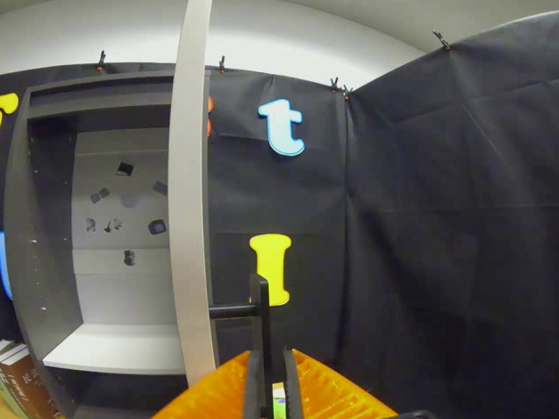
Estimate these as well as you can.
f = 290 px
Question: distance from camera to the spot at <64, 141>, in mm? Roughly is fine.
Answer: It's 605 mm away.

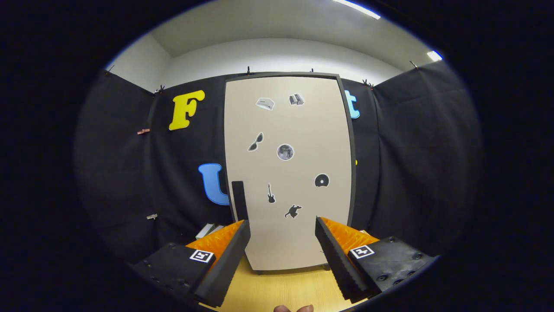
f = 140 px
Question: distance from camera to the tall beige cabinet at <288, 173>, in mm? Roughly is fine.
Answer: It's 369 mm away.

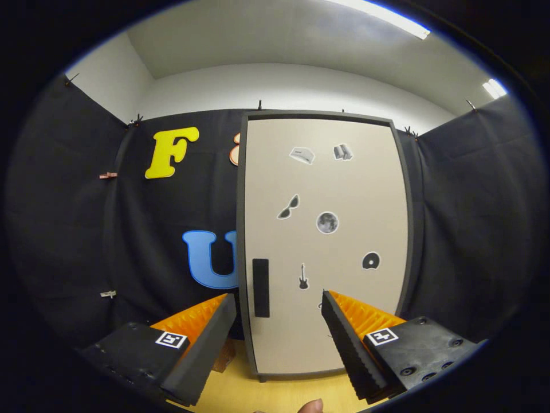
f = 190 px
Question: distance from camera to the cabinet door at <325, 241>, in mm? Roughly is fine.
Answer: It's 347 mm away.

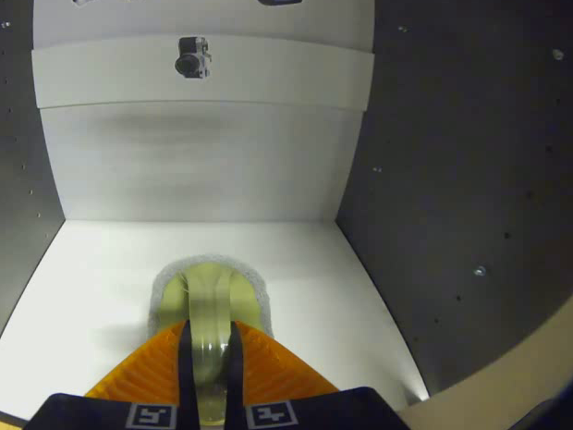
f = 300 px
Question: distance from camera to the spot at <335, 395>, in mm? Roughly is fine.
Answer: It's 76 mm away.

